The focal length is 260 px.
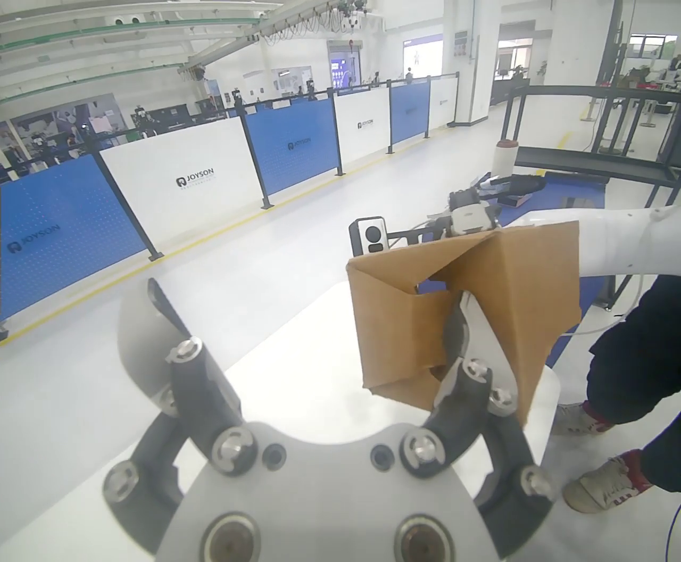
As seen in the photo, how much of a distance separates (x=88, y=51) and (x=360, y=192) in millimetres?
5187

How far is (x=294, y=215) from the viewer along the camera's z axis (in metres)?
3.065

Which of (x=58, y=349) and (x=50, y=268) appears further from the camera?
(x=50, y=268)

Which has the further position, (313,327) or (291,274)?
(291,274)

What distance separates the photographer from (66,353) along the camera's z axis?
1760 mm

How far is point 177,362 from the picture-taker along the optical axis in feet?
0.231

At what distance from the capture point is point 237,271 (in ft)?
7.475

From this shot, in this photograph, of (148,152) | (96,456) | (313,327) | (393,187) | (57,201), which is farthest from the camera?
(393,187)

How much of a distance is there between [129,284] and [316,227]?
1.900m

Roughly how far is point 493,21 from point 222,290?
6.705 meters

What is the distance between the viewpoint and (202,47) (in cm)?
473.6

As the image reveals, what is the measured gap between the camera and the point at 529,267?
0.116 meters

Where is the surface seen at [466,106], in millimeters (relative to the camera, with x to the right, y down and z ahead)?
(2824, -3634, 5110)

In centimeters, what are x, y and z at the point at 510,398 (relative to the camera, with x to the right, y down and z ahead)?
(5.7, 3.7, 7.8)

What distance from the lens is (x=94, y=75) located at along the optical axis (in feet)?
12.677

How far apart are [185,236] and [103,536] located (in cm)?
301.2

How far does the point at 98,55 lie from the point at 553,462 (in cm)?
723.1

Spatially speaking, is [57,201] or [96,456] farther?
[57,201]

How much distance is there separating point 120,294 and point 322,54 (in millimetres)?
6354

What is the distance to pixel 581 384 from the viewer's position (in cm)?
115.6

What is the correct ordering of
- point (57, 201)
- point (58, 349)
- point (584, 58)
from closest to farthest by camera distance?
1. point (58, 349)
2. point (57, 201)
3. point (584, 58)

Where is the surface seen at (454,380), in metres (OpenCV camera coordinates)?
(0.040, 0.032, 0.082)
